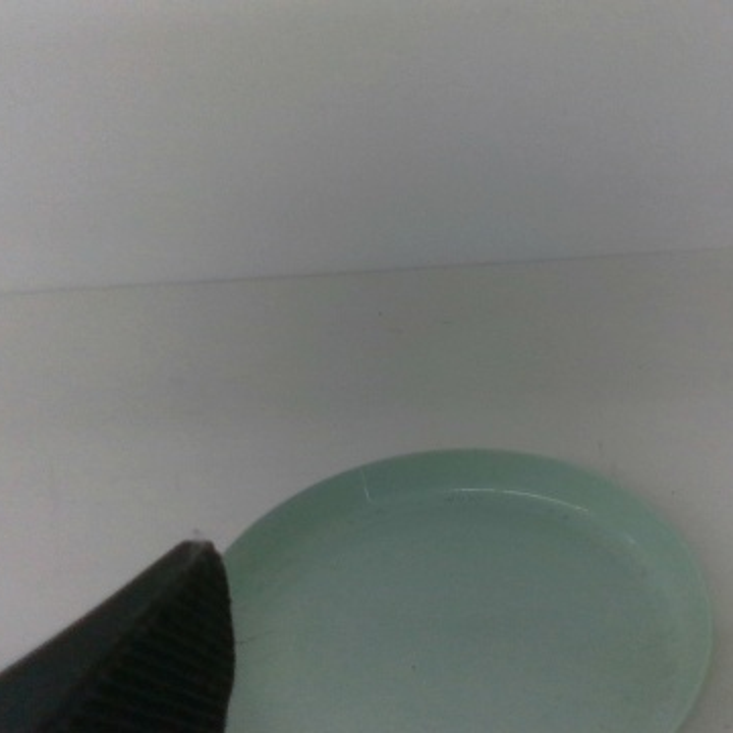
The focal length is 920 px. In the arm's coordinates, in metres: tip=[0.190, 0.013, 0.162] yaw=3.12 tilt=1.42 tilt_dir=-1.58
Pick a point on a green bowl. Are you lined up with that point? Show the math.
Green bowl: pixel (471, 599)
Where the gripper would land if lowered straight down: below the image
Offset right in the image ≈ -0.010 m
Offset up in the image ≈ 0.184 m
Image right, in the arm's axes = (cos(yaw), sin(yaw)) = (cos(3.12), sin(3.12)) = (-1.000, 0.022)
Image up, in the arm's axes = (-sin(yaw), cos(yaw)) = (-0.022, -1.000)
Move = offset right × image right + offset up × image up = -0.010 × (-1.000, 0.022) + 0.184 × (-0.022, -1.000) = (0.006, -0.184) m
New position = tip + move = (0.190, 0.013) + (0.006, -0.184) = (0.196, -0.171) m
Distance to move = √(0.006² + (-0.184)²) = 0.184 m
Lined up (within 0.02 m)? 0.184 ≥ 0.02, so no
